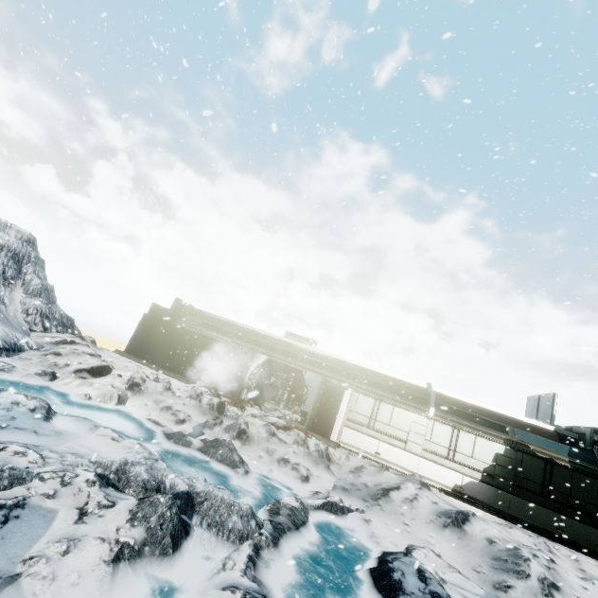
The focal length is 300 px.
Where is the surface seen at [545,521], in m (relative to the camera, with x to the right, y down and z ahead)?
(9.81, 8.95, 12.05)

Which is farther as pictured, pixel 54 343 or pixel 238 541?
pixel 54 343

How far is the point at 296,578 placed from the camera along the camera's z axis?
5391 mm

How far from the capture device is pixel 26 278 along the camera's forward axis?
16.6 m

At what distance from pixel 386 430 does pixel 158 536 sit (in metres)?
12.2

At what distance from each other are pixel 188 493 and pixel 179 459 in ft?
11.1

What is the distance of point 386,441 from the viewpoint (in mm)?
14272

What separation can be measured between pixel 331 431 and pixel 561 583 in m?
8.95

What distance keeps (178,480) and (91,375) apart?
870 centimetres

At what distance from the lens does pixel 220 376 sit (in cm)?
1725

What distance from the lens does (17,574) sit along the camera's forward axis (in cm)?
318

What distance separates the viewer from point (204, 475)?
28.0 ft

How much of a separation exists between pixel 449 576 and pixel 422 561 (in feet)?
2.05

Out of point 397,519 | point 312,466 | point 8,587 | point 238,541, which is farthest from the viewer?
point 312,466

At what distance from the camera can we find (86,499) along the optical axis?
4470mm

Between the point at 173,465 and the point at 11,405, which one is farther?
the point at 173,465

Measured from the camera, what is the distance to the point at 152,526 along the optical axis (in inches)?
174

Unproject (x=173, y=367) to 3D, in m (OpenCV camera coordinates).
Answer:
(-7.54, 4.23, 18.12)

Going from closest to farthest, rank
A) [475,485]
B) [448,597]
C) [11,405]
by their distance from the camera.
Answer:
[448,597]
[11,405]
[475,485]

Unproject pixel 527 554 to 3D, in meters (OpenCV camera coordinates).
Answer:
(6.34, 7.13, 8.39)

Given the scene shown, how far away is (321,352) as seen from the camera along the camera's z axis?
19656mm

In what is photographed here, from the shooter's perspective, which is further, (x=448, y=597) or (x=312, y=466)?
(x=312, y=466)

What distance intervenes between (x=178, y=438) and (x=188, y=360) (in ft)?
30.0
